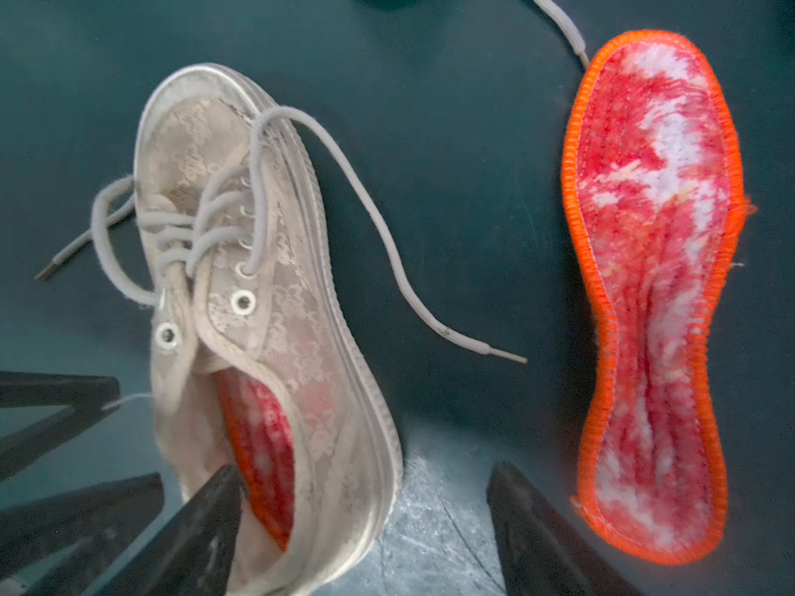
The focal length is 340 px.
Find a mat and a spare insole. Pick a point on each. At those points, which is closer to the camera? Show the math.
Mat: at (441, 156), depth ≈ 19.9 cm
Spare insole: at (659, 290), depth ≈ 15.5 cm
Depths: 15.5 < 19.9
Closer to the camera: spare insole
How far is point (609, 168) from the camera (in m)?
0.17
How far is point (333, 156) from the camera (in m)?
0.21
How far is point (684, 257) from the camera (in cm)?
15.7
